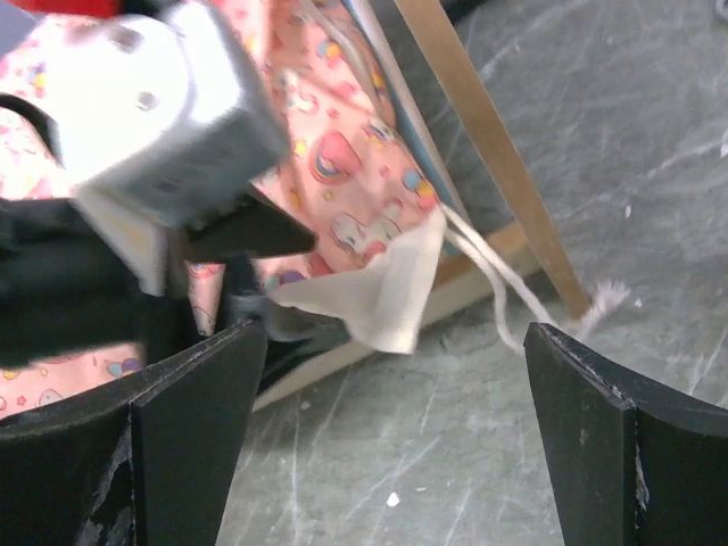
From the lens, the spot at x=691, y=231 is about 12 inches away.
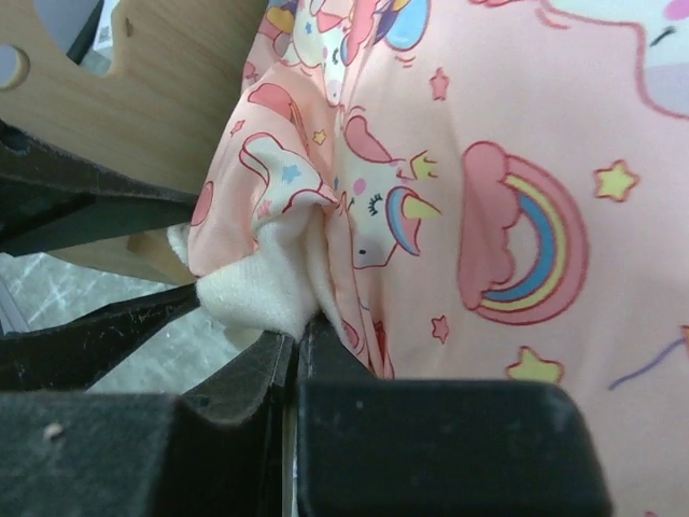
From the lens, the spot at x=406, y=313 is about 4 inches away.
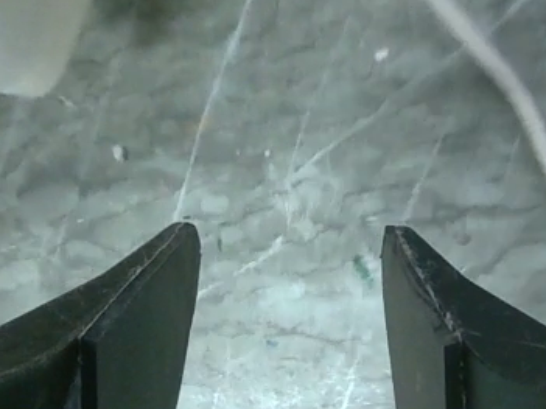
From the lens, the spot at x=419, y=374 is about 4 inches away.
